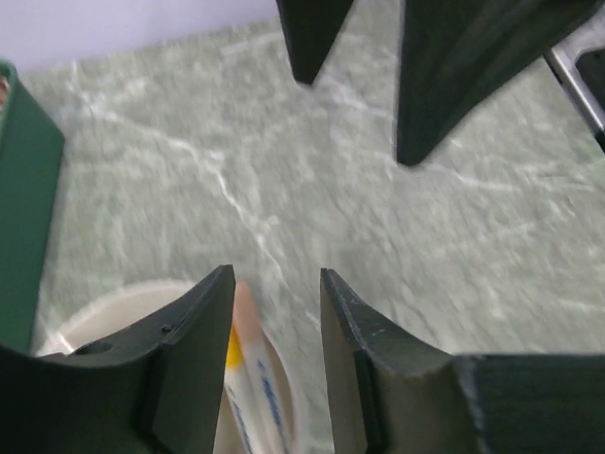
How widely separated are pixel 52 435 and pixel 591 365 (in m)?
0.05

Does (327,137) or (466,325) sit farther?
(327,137)

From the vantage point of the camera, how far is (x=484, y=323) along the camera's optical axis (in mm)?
284

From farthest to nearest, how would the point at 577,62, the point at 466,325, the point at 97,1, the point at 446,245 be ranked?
the point at 97,1
the point at 577,62
the point at 446,245
the point at 466,325

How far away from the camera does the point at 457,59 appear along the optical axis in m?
0.13

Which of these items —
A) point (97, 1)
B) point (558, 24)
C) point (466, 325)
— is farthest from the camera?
point (97, 1)

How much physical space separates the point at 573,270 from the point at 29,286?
1.375ft

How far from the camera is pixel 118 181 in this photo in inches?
14.78

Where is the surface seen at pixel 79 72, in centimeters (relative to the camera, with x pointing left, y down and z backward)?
(25.6, -17.7, -45.2)

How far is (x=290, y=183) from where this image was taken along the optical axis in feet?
1.16

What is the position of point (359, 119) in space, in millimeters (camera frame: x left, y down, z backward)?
(-53, -100, -377)

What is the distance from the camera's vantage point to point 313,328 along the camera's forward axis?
0.969 feet

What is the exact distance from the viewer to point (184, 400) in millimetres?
82

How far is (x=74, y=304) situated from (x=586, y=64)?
19.42 inches

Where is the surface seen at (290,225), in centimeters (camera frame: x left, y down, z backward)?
(1.0, -0.1, -33.5)

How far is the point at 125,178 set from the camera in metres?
0.38

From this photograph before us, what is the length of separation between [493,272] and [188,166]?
0.899ft

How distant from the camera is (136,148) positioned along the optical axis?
1.284 ft

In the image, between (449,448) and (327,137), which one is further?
(327,137)

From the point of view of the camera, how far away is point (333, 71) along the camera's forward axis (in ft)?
1.34

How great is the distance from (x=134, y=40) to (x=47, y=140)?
0.579ft

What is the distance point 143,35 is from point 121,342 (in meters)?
0.49

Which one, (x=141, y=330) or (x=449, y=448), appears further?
(x=141, y=330)
